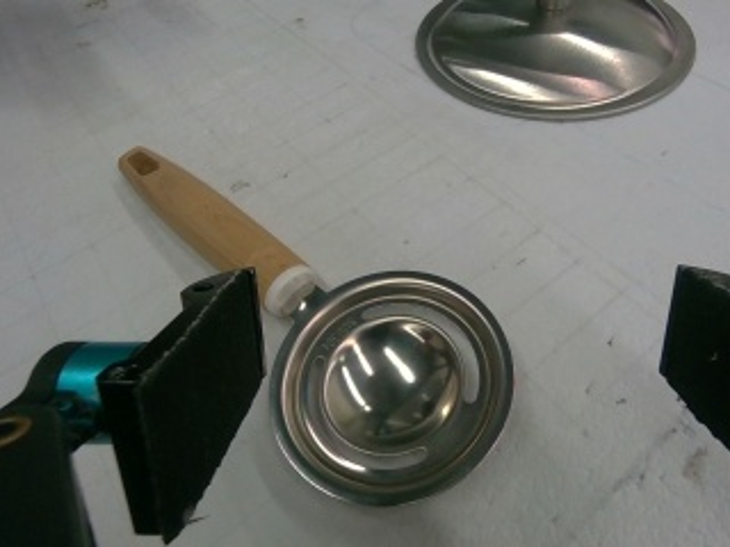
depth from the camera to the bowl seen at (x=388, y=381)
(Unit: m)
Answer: ~0.144 metres
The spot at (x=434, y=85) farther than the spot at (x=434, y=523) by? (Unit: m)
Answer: ~0.120 metres
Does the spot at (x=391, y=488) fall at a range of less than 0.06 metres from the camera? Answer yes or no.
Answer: no
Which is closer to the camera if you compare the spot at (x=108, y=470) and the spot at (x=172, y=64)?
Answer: the spot at (x=108, y=470)
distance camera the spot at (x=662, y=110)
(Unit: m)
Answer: ~0.217 metres
